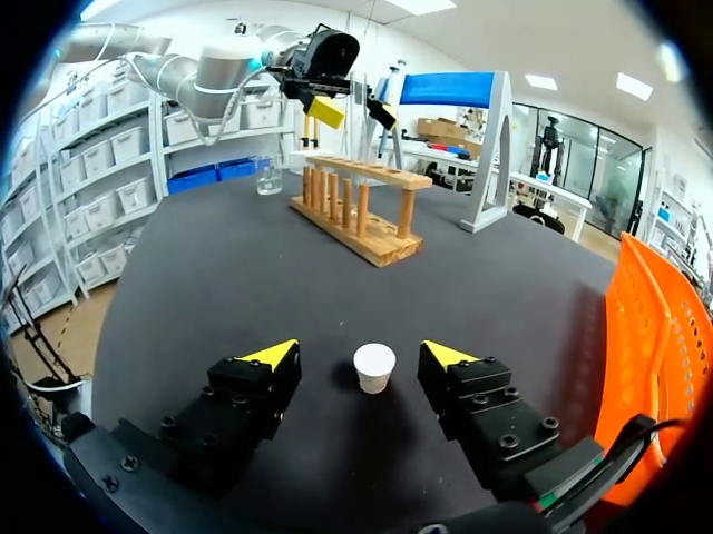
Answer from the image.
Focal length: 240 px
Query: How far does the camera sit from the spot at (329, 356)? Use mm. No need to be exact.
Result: 139 millimetres
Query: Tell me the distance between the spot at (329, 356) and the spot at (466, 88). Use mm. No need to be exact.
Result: 430 millimetres
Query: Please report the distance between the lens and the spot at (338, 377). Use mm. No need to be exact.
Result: 125 millimetres
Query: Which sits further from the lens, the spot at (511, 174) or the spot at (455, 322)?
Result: the spot at (511, 174)
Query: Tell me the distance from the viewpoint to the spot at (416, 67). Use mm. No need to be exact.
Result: 2575 millimetres
